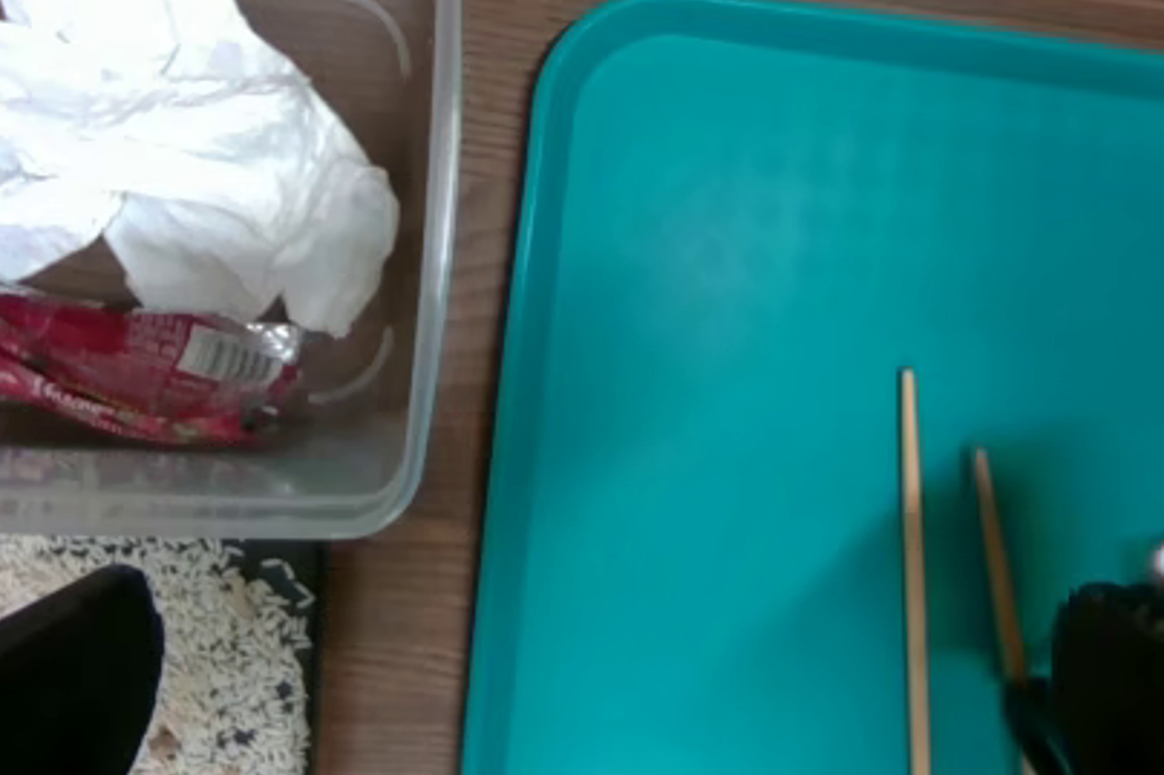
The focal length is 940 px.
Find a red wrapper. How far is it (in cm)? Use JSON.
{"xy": [157, 375], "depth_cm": 30.7}
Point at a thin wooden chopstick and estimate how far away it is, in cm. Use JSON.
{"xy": [911, 427], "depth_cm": 35.3}
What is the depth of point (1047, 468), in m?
0.360
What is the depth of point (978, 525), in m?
0.358
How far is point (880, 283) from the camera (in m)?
0.351
